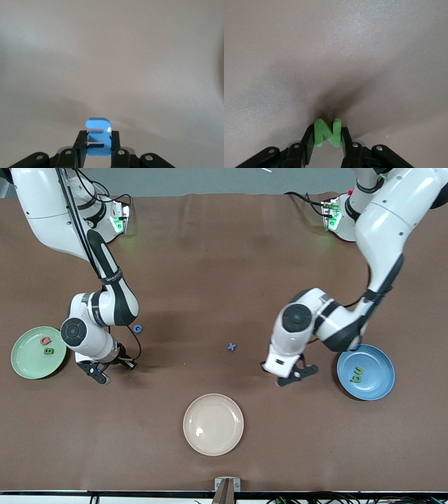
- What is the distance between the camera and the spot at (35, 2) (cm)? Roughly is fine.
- 21 cm
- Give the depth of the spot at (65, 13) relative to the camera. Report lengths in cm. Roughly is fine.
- 22 cm
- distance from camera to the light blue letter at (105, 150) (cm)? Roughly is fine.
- 15 cm
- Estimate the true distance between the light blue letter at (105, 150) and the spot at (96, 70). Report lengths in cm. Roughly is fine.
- 11 cm
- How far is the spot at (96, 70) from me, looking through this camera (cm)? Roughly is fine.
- 22 cm
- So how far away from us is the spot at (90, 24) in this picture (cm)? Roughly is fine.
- 22 cm
